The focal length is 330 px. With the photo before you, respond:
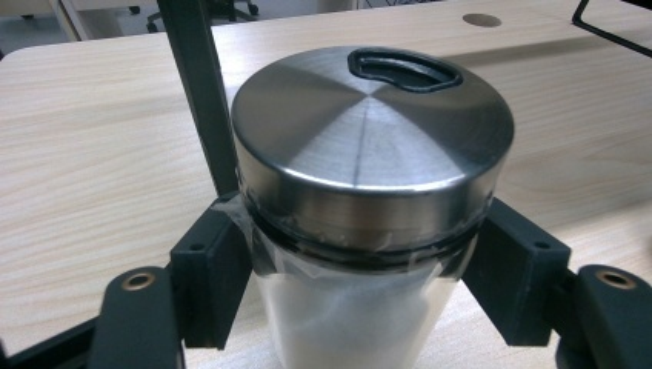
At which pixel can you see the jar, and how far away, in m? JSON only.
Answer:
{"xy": [362, 308], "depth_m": 0.069}

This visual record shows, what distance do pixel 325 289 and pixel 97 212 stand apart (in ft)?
0.77

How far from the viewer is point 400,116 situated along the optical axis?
2.62 inches

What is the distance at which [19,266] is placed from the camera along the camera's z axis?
206 mm

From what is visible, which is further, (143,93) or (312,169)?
(143,93)

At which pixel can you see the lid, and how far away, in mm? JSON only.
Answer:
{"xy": [369, 139], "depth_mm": 61}

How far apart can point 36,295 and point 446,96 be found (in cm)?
24.5

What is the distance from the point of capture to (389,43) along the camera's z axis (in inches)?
17.51

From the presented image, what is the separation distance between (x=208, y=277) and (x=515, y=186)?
260 mm

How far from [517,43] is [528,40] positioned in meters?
0.02

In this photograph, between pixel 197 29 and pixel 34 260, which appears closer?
pixel 197 29

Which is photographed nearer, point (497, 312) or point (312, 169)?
point (312, 169)

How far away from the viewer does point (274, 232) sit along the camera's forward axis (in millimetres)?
63

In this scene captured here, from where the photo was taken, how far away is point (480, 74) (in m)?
0.39

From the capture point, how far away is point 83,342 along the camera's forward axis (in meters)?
0.06

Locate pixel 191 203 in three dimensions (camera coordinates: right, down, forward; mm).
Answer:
(-99, 14, 245)

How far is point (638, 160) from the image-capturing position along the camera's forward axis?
11.40 inches

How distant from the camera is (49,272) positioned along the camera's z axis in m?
0.20

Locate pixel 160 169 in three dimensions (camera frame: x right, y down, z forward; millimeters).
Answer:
(-133, -12, 269)
